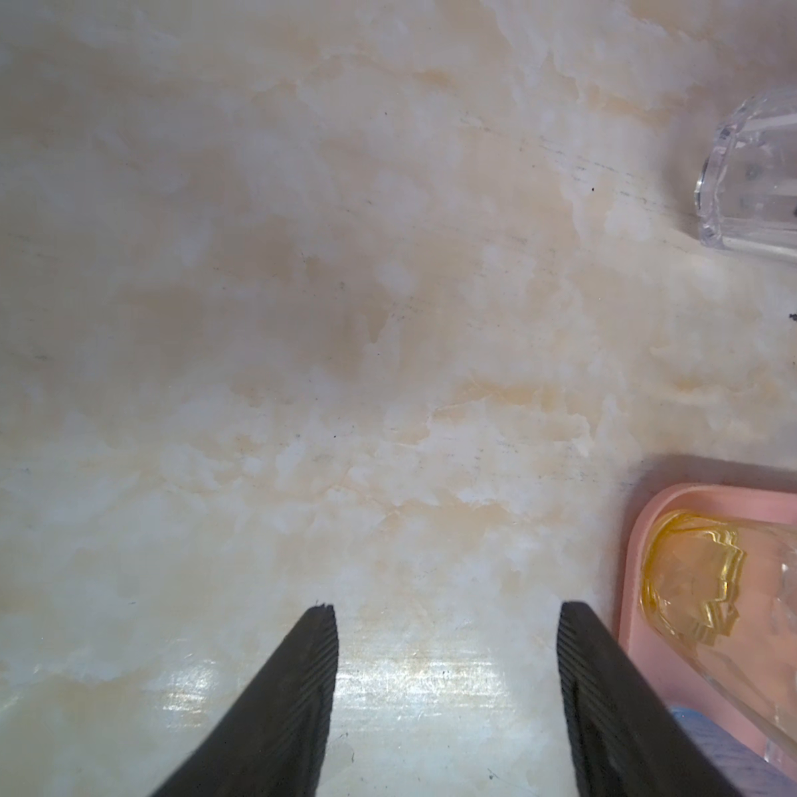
Q1. Say how the jaws should travel, in their own frame, to arrive at the pink tray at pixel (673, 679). (in metres) Just the number. Positive means right and up and forward.
A1. 0.114, -0.133, 0.071

